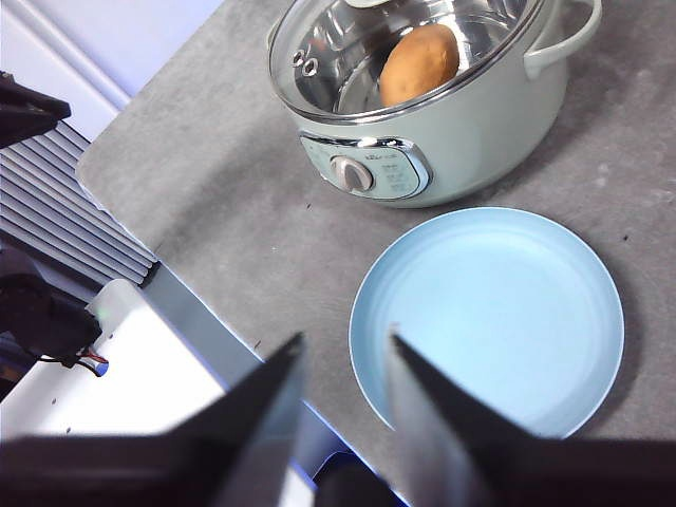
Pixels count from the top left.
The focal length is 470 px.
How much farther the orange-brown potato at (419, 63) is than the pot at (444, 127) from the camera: 2.1 in.
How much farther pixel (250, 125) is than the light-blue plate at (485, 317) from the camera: 10.3 in.
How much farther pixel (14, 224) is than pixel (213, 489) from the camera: 51.8 in.
